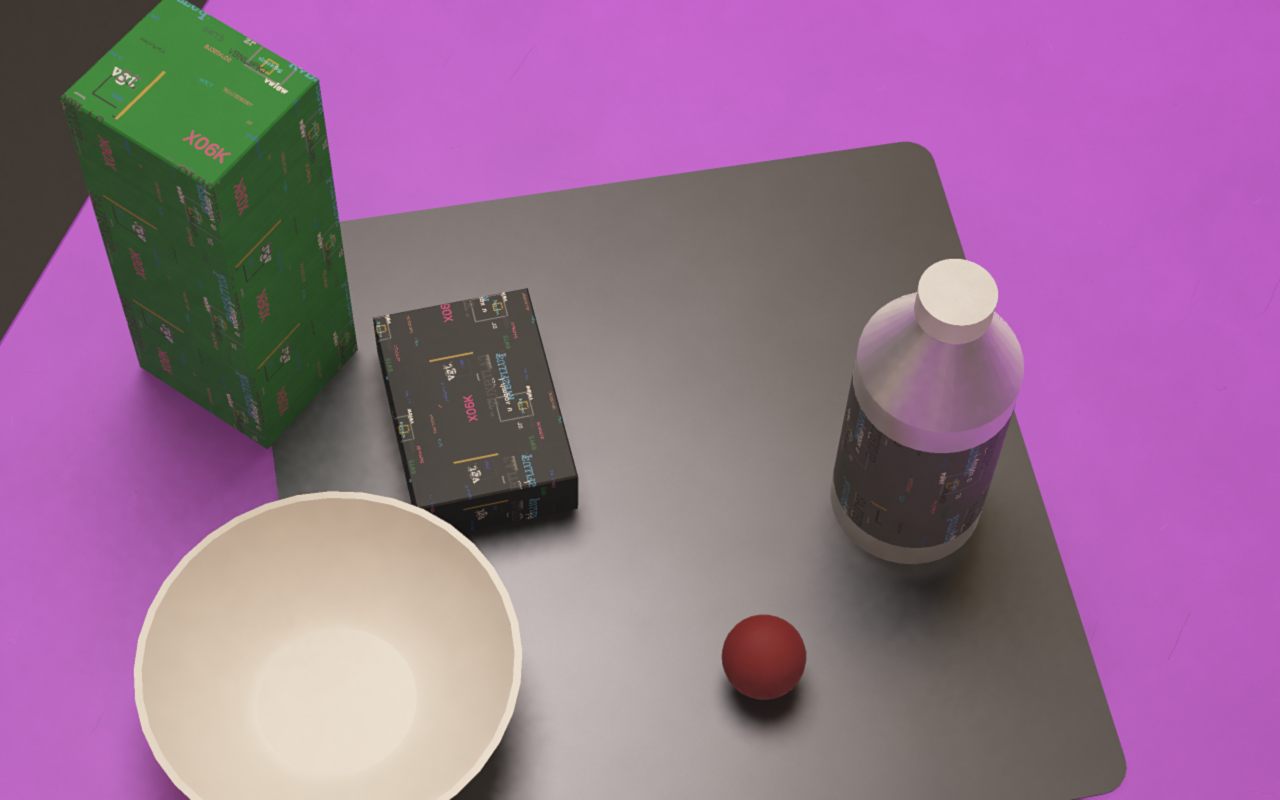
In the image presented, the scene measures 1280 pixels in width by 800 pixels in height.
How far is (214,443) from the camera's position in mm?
1032

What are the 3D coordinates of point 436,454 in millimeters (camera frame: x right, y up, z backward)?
(-86, -23, -997)

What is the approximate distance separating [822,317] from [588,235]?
0.12 metres

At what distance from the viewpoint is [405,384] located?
1.01 meters

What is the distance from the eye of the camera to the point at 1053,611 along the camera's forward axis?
99.9cm

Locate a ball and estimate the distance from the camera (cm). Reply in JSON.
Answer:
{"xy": [764, 657], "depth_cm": 94.9}

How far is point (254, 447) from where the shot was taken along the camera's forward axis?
3.383ft

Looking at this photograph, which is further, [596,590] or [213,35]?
[596,590]

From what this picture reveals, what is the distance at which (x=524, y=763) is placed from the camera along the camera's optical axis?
0.96 metres

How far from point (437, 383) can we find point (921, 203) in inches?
9.91

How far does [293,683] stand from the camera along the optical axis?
969 mm

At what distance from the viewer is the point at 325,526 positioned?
0.98 m

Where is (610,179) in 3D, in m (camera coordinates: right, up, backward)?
(-0.014, 0.103, -1.110)

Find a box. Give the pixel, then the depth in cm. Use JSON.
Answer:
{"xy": [217, 215], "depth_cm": 87.9}

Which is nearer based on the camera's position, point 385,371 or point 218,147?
point 218,147

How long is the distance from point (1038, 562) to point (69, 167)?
144.6 centimetres

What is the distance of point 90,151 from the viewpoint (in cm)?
90.5

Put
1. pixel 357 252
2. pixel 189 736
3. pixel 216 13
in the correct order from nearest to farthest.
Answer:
pixel 189 736, pixel 357 252, pixel 216 13

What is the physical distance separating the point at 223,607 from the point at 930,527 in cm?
29.3
